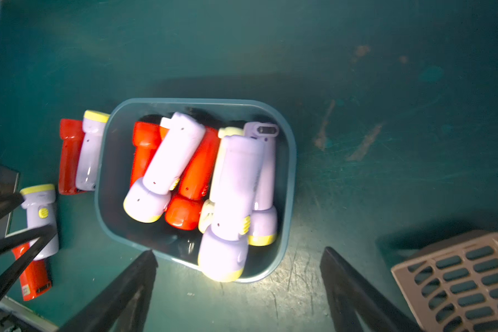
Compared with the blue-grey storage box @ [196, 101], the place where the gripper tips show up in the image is lower.
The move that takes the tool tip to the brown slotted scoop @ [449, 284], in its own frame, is 19.7 centimeters to the right, 8.5 centimeters down and 4.6 centimeters forward.
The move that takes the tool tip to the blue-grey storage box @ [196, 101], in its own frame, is 4.2 centimeters to the left, 5.2 centimeters up and 14.0 centimeters forward.
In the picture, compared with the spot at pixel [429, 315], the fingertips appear higher.
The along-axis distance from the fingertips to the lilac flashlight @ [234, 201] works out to 7.3 centimeters.
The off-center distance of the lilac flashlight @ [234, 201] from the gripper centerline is 0.3 centimeters to the left.
